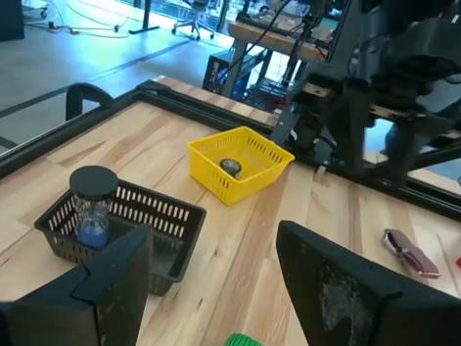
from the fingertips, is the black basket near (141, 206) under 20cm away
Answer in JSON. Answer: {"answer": false}
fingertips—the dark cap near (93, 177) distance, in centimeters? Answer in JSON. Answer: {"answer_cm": 23}
